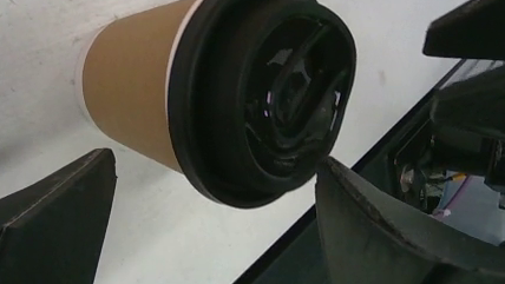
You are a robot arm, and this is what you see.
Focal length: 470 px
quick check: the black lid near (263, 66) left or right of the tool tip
right
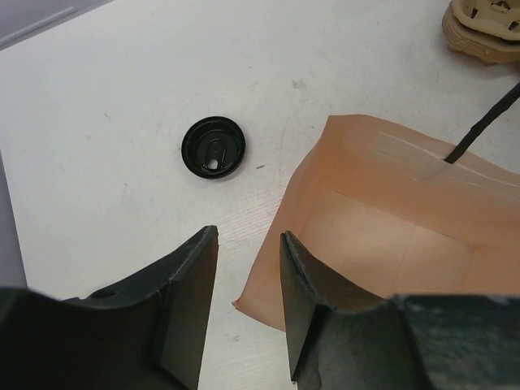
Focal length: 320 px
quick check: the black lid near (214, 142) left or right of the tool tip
left
